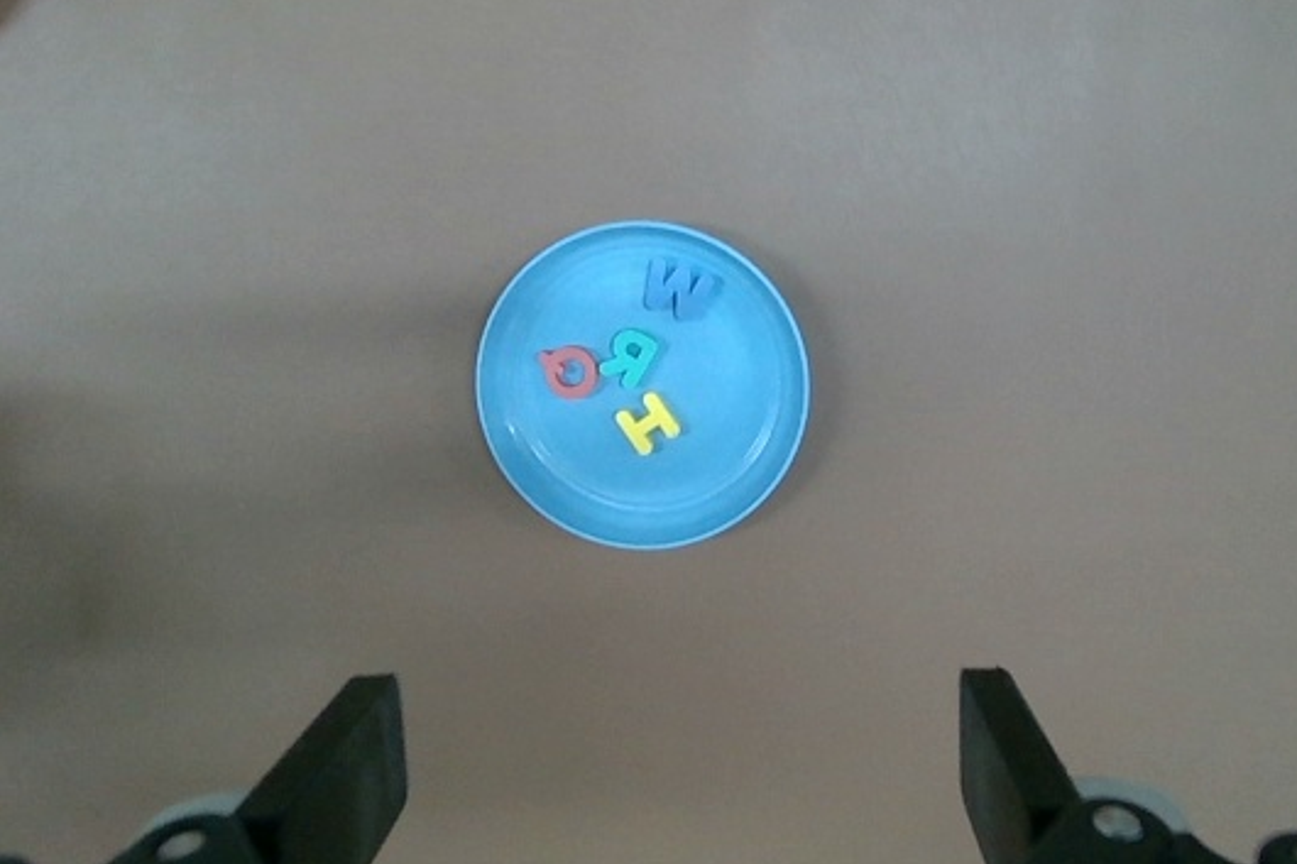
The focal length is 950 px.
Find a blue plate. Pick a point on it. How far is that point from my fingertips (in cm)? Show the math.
Where the fingertips would meet: pixel (684, 684), depth ≈ 16.4 cm
Blue plate: pixel (742, 409), depth ≈ 57.8 cm
Forward = object depth - fingertip depth = 57.8 - 16.4 = 41.4 cm
Right of the fingertips ≈ 0.8 cm
Down from the fingertips ≈ -1.7 cm
Straight-line distance = √(forward² + right² + down²) = √(41.4² + 0.8² + (-1.7)²) = 41.4 cm
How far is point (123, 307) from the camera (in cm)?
58.6
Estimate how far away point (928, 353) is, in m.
0.577
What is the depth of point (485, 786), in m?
0.628
